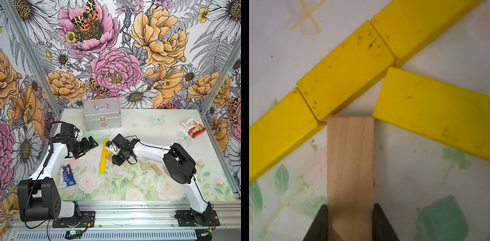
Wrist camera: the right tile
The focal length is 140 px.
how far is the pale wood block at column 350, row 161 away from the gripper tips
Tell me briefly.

Measured from the fingertips, the pale wood block at column 350, row 161 is 0.034 metres away.

